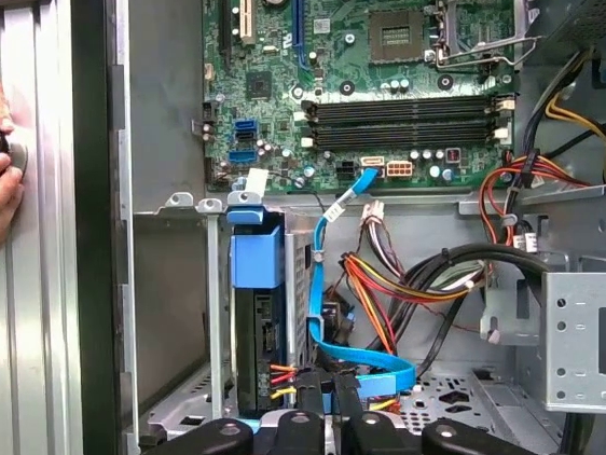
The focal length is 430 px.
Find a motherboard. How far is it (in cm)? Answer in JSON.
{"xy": [329, 81], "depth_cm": 34.2}
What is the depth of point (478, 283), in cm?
28.9
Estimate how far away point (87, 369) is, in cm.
21.0
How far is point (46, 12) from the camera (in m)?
0.402
